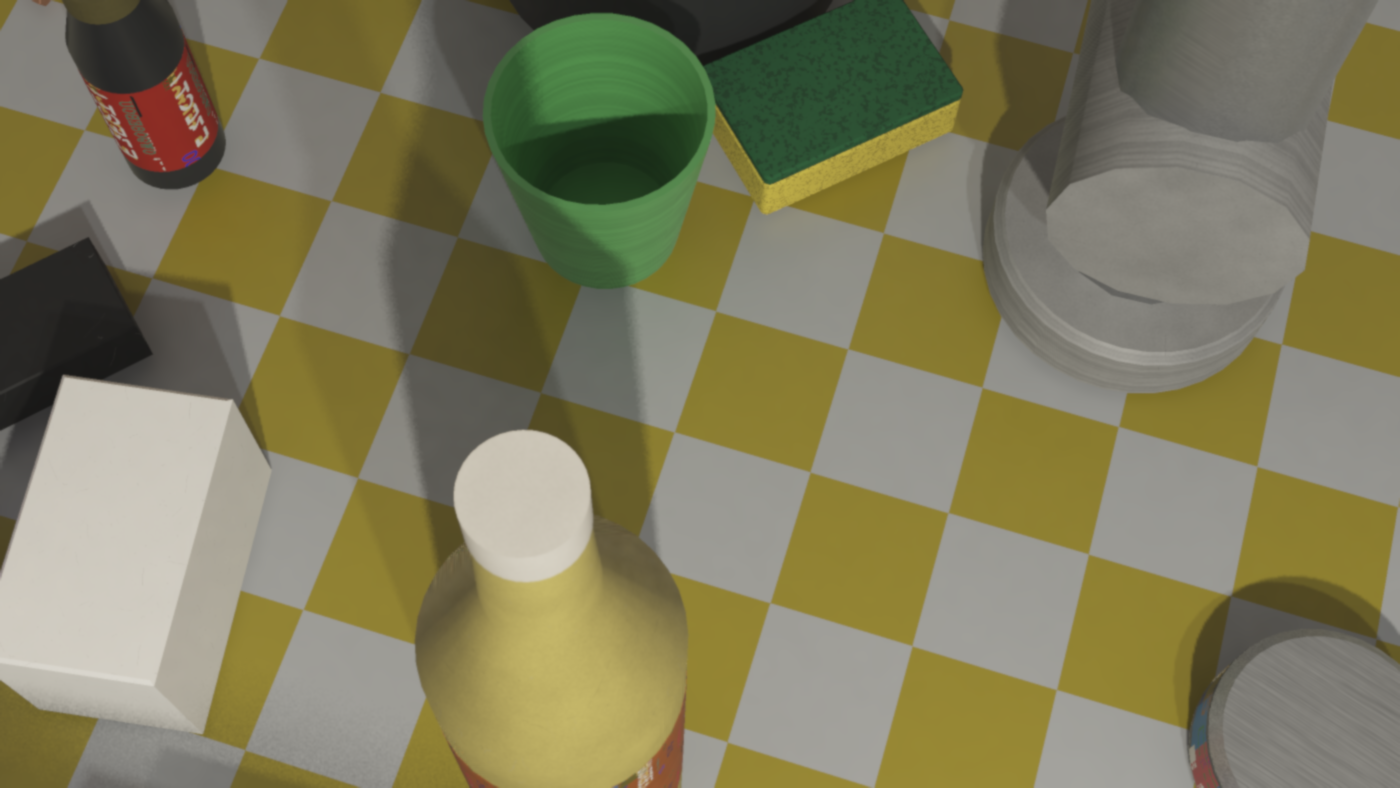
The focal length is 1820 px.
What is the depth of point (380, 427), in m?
0.73
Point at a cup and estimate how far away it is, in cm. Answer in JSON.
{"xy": [601, 142], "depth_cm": 76.5}
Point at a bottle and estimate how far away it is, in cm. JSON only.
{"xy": [551, 632], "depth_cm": 44.6}
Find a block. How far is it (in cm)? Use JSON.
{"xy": [130, 554], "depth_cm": 63.0}
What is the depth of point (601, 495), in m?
0.72
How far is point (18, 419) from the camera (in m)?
0.73
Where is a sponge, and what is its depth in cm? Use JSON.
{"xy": [830, 100], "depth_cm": 75.8}
